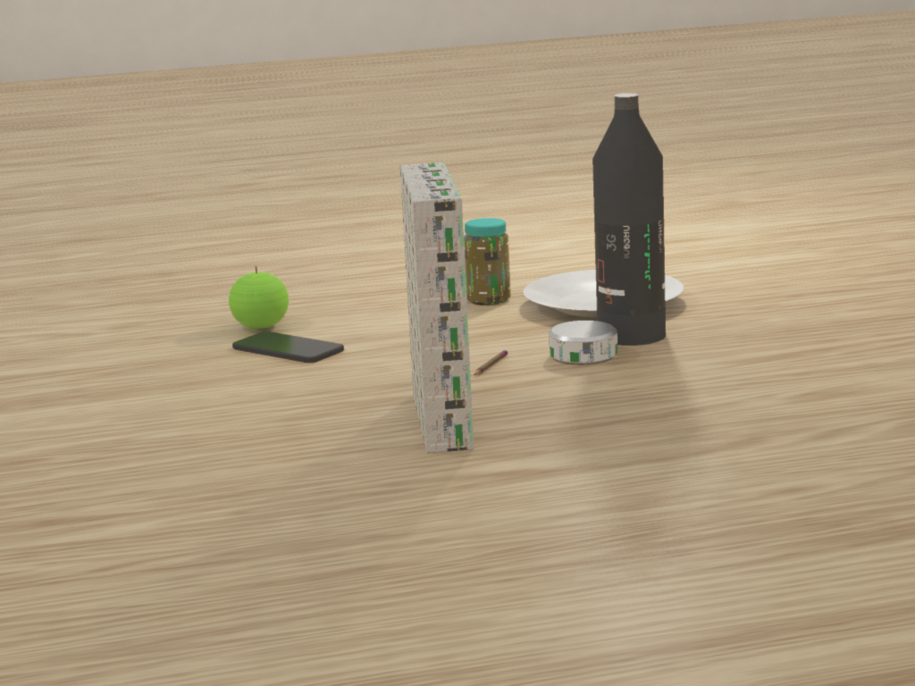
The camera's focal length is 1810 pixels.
Estimate how far from the lens the surface at (490, 278) is. No need to be exact. Reply in plain English. In camera coordinates, the surface at (490, 278) has a depth of 2.5m.
Work out how far the jar at pixel (487, 262) is from the camera's viewpoint. No need to be exact. Reply in plain English. The distance from the camera to the jar at pixel (487, 262) comes out to 2.5m.
Work out how far the surface at (272, 255) is from the camera's viewpoint. No need to be exact. Reply in plain English. The camera is separated from the surface at (272, 255) by 2.9m.
Quick one: the surface at (340, 286) nearer the lens than the bottle at pixel (629, 228)? Reply YES or NO. NO
Distance of the phone at pixel (288, 347) from the lens? No need to be exact. Reply in plain English. From the look of it, the phone at pixel (288, 347) is 2.3m from the camera.
Along the viewing direction, how far away is the surface at (605, 229)? No need to be exact. Reply in plain English. Relative to the camera, the surface at (605, 229) sits at a depth of 2.3m.
